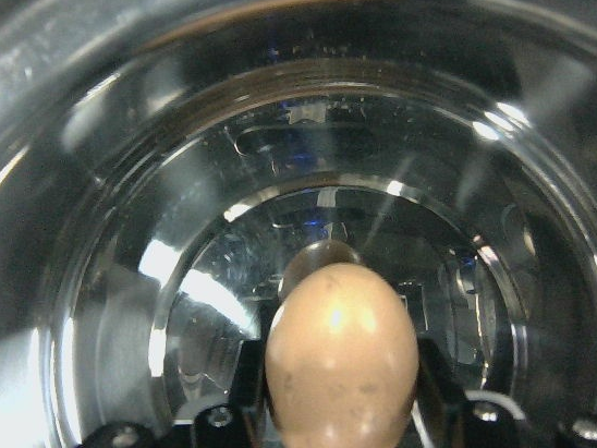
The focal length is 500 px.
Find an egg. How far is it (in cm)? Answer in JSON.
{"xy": [340, 353], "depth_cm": 11.9}
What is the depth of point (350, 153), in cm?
17.4
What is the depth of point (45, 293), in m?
0.15
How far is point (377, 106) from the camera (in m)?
0.16
